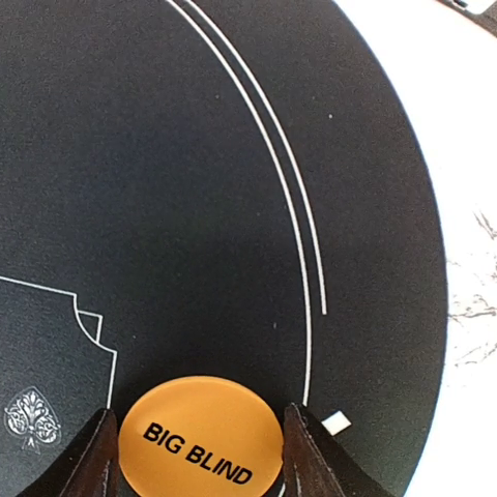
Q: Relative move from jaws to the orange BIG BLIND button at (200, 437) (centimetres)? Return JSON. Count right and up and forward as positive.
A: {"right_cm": 0.0, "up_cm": -0.1, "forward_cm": -0.3}
